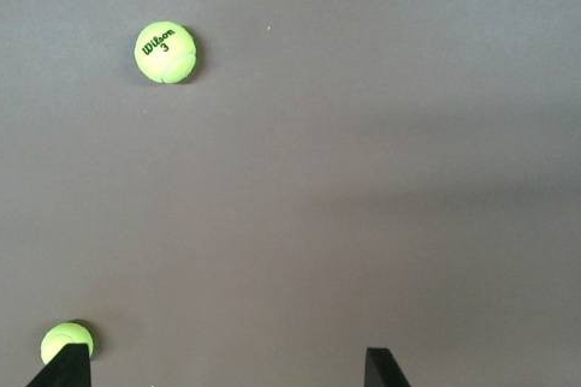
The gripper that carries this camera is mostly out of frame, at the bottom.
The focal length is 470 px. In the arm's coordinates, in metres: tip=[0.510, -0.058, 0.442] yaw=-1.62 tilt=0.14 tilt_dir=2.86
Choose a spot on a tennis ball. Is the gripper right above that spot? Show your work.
Tennis ball: pixel (164, 53)
Where the gripper would land: (260, 168)
Gap right in the image ~ -0.101 m
Gap up in the image ~ 0.140 m
Image right, in the arm's axes = (cos(yaw), sin(yaw)) = (cos(-1.62), sin(-1.62)) = (-0.049, -0.999)
Image up, in the arm's axes = (-sin(yaw), cos(yaw)) = (0.999, -0.049)
Move = gap right * image right + gap up * image up = -0.101 * (-0.049, -0.999) + 0.140 * (0.999, -0.049) = (0.145, 0.094) m
Target = tip + move = (0.510, -0.058) + (0.145, 0.094) = (0.655, 0.036) m
Distance to move = sqrt(0.145**2 + 0.094**2) = 0.173 m
Lined up (within 0.02 m)? 0.173 >= 0.02, so no
